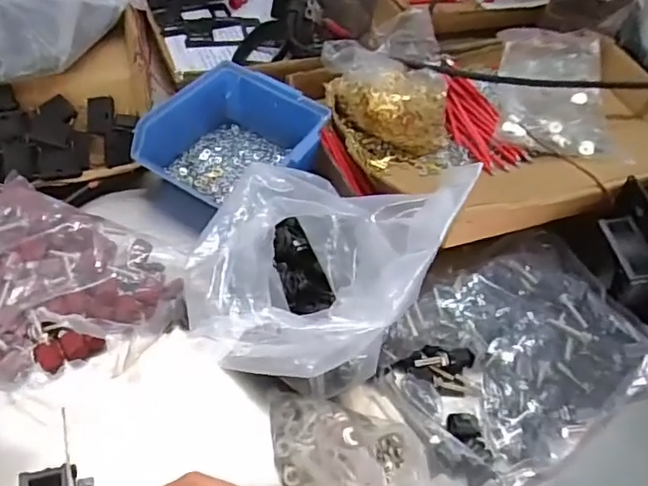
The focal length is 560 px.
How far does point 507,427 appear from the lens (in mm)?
382

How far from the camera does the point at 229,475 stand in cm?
37.5

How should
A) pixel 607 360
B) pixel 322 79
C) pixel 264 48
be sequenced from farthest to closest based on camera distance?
pixel 264 48, pixel 322 79, pixel 607 360

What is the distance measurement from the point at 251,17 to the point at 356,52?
19.4 cm

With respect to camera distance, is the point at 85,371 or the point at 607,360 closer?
the point at 85,371

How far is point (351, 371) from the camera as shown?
37.9 cm

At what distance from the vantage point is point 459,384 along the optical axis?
41.1cm

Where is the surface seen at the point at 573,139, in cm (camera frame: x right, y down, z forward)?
(23.8, -10.1, 58.6)

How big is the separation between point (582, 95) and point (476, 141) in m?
0.152

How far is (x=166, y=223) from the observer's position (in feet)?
1.646

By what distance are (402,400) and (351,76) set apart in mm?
307

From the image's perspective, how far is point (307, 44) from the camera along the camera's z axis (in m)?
0.638

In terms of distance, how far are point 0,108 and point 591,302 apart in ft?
1.682

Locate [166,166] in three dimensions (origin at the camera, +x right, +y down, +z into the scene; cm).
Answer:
(-14.6, -7.1, 50.6)

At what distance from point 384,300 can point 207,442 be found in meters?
0.171

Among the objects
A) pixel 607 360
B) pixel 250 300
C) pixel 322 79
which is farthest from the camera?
pixel 322 79

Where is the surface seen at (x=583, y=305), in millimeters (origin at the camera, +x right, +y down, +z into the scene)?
(192, 47, 455)

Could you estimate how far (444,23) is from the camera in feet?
2.317

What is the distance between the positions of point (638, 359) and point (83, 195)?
445 millimetres

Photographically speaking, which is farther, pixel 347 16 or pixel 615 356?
pixel 347 16

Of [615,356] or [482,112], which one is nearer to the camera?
[615,356]

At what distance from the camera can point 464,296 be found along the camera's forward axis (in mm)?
435

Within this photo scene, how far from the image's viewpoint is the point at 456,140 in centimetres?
56.9
